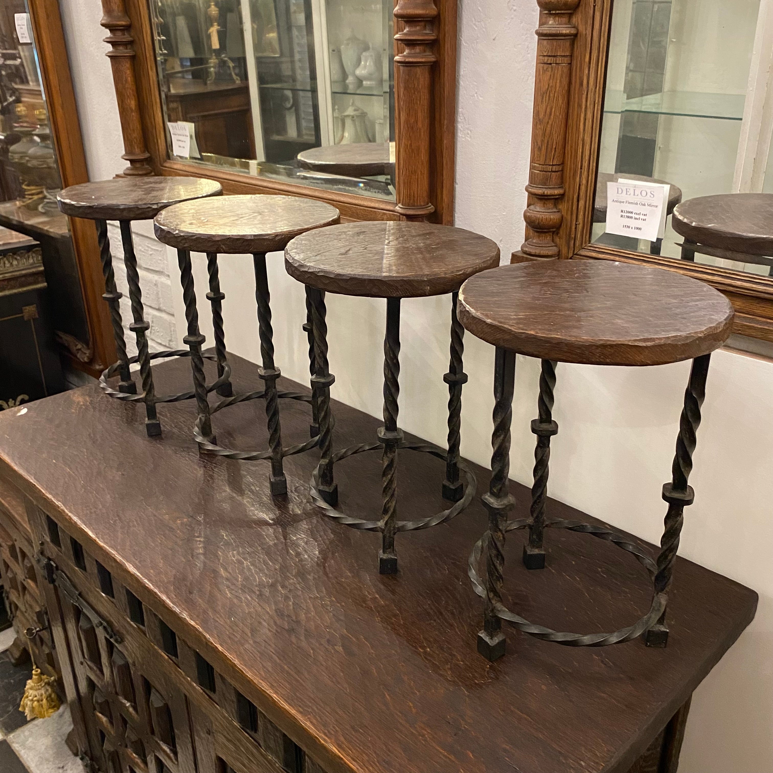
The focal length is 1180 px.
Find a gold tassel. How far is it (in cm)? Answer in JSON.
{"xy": [38, 695], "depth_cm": 249.8}
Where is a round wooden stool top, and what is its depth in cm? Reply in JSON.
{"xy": [595, 311], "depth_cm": 133.0}
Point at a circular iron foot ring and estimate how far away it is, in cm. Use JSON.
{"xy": [574, 637], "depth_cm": 145.7}
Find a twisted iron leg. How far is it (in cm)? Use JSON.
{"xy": [498, 504], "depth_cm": 143.4}
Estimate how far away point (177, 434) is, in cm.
206.3
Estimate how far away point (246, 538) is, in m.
1.74
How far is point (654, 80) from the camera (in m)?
1.57
